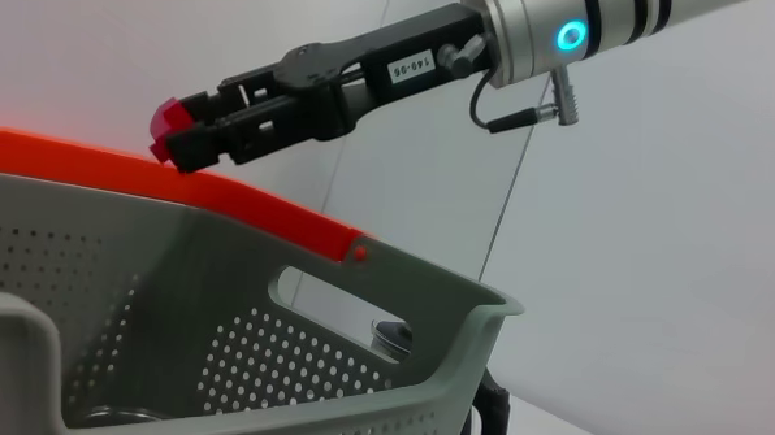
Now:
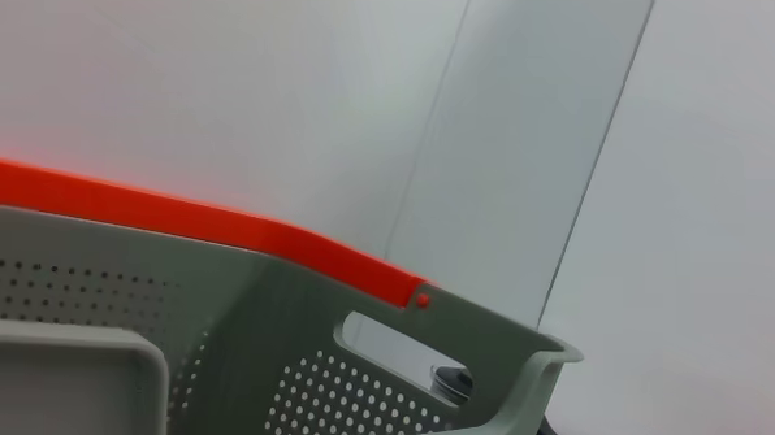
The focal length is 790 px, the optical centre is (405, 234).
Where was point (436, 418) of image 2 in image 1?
[376, 375]
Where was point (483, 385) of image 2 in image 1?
[422, 342]
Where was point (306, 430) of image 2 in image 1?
[241, 390]
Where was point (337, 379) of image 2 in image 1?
[273, 337]
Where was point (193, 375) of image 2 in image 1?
[118, 337]
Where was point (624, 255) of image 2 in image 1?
[565, 205]
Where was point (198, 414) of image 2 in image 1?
[125, 377]
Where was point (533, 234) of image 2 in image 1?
[475, 185]
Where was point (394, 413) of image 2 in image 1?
[332, 371]
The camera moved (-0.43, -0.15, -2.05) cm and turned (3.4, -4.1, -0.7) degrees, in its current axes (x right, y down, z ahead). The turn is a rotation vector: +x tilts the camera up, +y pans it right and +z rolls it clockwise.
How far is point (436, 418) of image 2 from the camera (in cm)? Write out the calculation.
Same point in image 1: (376, 375)
Lens distortion: small
Corrected for the turn = (376, 375) rotated by (-3.4, 4.1, 0.7) degrees = (431, 424)
Disparity in y = 424 - 418 = 6 px, too small to triangulate
Depth by eye ≈ 47.5 cm
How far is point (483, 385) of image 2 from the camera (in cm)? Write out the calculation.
Same point in image 1: (422, 342)
Lens distortion: small
Corrected for the turn = (422, 342) rotated by (-3.4, 4.1, 0.7) degrees = (478, 391)
Disparity in y = 391 - 385 = 6 px, too small to triangulate
Depth by eye ≈ 45.5 cm
